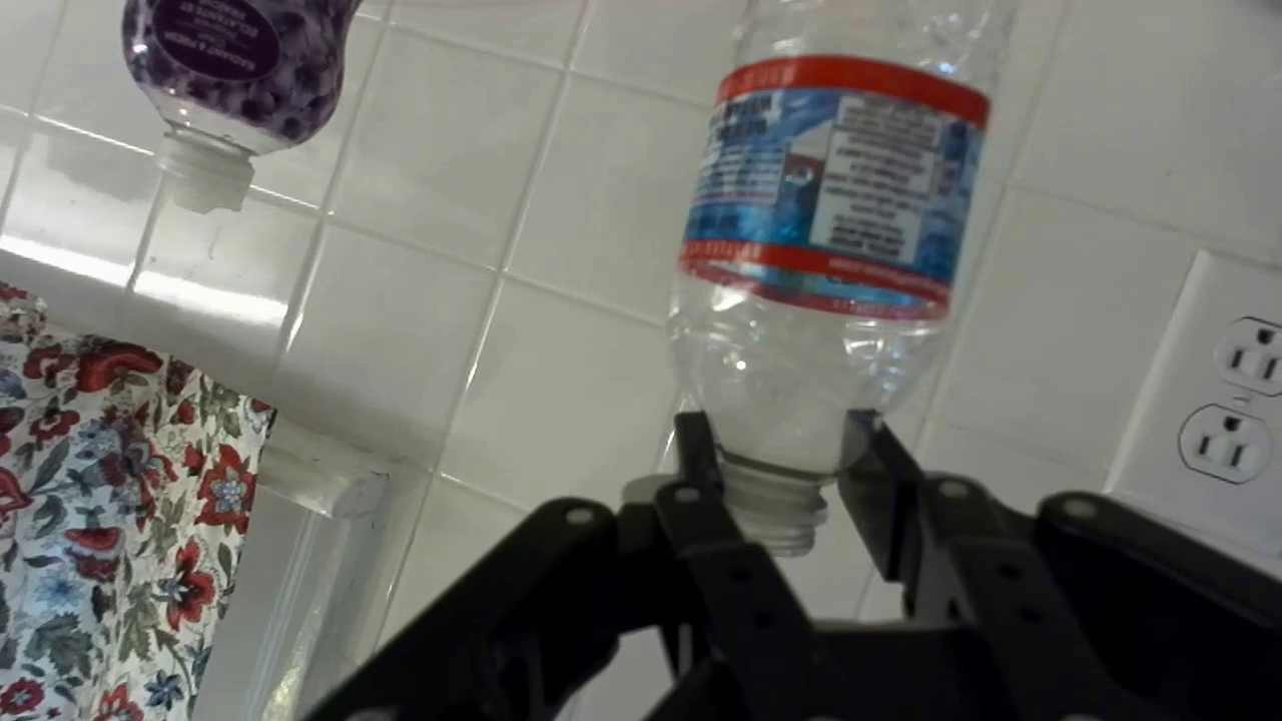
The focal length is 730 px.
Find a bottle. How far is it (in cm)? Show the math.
Position in the image: (816, 266)
Endpoints: (685, 231), (949, 289)
Apparent span = sqrt((949 - 685)^2 + (289 - 231)^2) = 270 px
Actual span ≈ 5.4 cm
Depth = focal length * actual span / apparent span = 730 * 5.4 / 270 = 14.6 cm
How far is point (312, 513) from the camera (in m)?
0.367
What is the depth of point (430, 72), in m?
0.402
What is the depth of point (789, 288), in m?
0.138
